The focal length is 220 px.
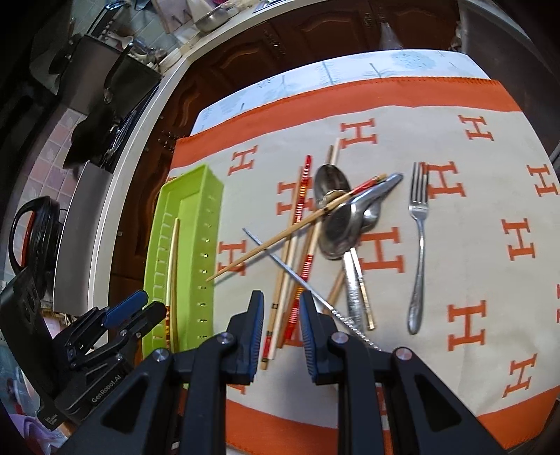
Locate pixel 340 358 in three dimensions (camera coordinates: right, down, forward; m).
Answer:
(0.023, 0.045, 0.070)

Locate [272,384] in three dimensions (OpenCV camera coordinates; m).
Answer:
(-0.008, 0.157, 0.197)

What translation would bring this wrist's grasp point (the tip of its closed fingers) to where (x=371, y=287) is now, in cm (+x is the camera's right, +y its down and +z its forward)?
(8.4, 0.7, 5.4)

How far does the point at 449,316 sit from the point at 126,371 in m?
0.266

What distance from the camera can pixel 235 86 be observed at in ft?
2.414

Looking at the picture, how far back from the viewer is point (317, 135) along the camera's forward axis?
260mm

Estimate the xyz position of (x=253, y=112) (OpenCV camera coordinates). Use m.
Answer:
(-0.049, -0.234, 0.338)

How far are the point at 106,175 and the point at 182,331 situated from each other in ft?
1.404

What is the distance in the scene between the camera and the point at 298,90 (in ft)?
1.036

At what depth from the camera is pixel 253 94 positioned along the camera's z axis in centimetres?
37.6

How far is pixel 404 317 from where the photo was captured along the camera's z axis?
0.162 meters

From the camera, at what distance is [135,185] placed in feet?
1.404

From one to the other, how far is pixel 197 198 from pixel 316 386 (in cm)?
31.9

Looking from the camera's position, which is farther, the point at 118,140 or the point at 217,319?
the point at 118,140

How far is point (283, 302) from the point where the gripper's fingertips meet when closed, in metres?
0.092

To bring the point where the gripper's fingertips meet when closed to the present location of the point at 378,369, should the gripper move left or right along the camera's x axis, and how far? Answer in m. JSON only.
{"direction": "right", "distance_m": 0.036}

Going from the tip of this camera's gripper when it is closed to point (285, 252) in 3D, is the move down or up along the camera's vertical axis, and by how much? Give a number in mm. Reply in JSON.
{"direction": "up", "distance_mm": 24}

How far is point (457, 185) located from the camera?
0.536 ft

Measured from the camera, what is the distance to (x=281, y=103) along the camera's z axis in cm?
31.3

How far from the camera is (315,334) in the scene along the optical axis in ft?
0.271

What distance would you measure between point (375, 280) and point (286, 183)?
0.155m

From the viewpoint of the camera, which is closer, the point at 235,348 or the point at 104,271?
the point at 235,348

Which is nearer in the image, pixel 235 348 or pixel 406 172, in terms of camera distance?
pixel 235 348

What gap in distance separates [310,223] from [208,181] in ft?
0.508

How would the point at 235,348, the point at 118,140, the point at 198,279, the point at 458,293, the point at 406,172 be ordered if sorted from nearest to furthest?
the point at 235,348 → the point at 458,293 → the point at 406,172 → the point at 198,279 → the point at 118,140

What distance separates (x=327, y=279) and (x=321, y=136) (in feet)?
0.604

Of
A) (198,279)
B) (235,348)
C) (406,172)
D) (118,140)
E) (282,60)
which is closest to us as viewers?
(235,348)
